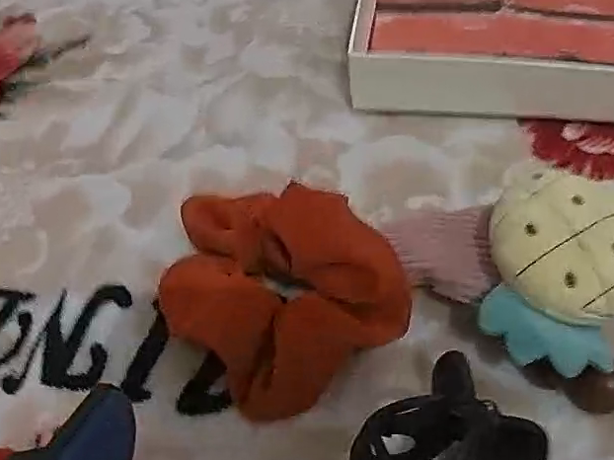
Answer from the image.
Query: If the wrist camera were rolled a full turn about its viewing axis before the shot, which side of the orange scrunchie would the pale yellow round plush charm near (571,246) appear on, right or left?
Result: right
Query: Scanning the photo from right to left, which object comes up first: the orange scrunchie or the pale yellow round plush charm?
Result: the pale yellow round plush charm
